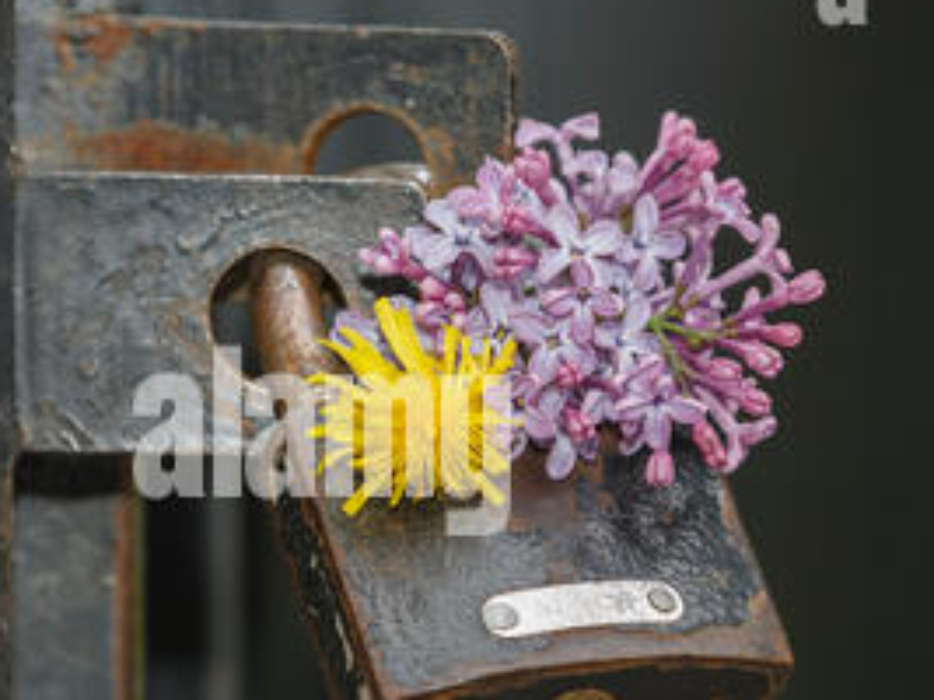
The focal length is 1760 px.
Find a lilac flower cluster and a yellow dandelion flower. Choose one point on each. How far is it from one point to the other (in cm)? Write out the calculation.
Lilac flower cluster: at (610, 292), depth ≈ 27.8 cm
Yellow dandelion flower: at (414, 414), depth ≈ 27.4 cm
Gap in the image plane ≈ 3.7 cm
Depth gap = 27.8 - 27.4 = 0.4 cm
Straight-line distance = sqrt(gap in the image plane^2 + depth gap^2) = sqrt(3.7^2 + 0.4^2) = 3.7 cm
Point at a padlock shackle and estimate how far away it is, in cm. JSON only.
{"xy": [288, 313], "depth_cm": 29.1}
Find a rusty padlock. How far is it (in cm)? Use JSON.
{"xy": [522, 603], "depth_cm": 26.7}
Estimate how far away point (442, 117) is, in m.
0.311
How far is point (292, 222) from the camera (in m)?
0.296
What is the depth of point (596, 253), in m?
0.278
